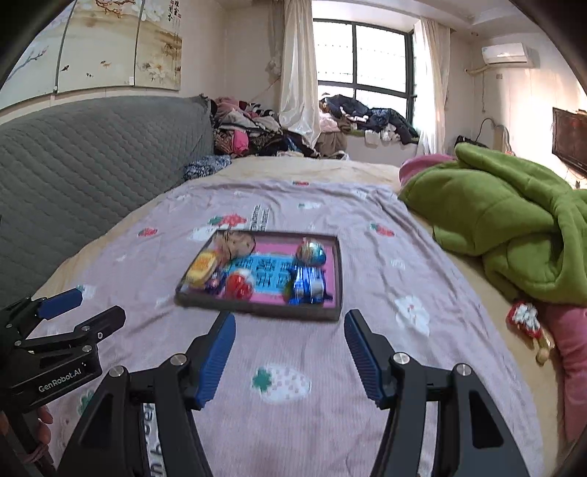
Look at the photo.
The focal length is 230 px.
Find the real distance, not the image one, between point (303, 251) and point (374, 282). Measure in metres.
~0.158 m
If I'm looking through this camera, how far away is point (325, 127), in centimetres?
~228.7 cm
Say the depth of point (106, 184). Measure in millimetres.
~658 mm
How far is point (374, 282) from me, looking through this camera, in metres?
~0.435 m
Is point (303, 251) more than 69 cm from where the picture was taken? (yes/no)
no
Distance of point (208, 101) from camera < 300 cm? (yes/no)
yes
